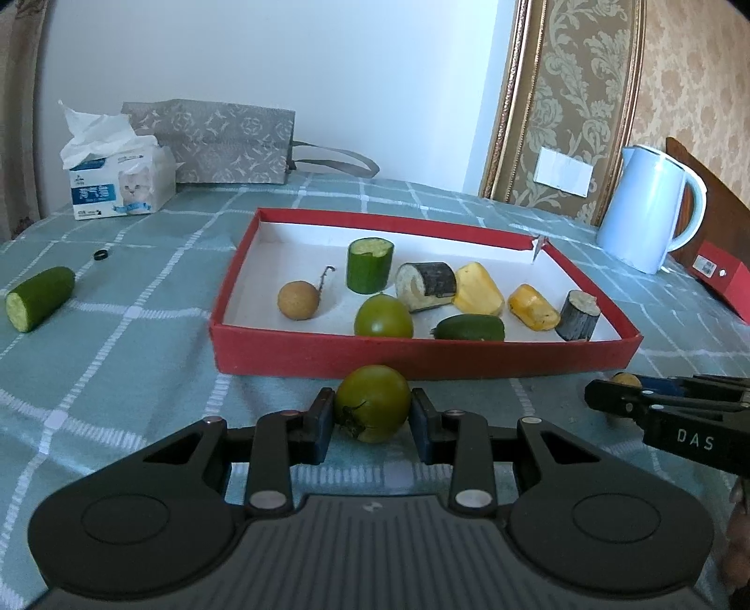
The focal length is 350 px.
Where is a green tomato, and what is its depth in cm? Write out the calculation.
Position in the image: (381, 316)
Edges: (356, 314), (410, 316)
Size in the image = sqrt((410 - 356)**2 + (316 - 314)**2) = 54 px
Actual size ~ 3.1 cm
Distance from the camera = focal length * actual size / size in the image = 350 * 3.1 / 54 = 20.1 cm
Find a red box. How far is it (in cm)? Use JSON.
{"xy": [243, 350], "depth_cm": 17.3}
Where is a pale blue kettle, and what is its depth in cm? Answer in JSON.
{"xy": [639, 223], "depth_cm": 50.2}
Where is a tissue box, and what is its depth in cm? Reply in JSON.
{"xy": [129, 183], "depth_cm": 32.9}
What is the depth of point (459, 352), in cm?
19.3
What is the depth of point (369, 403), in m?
0.133
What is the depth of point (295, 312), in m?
0.216
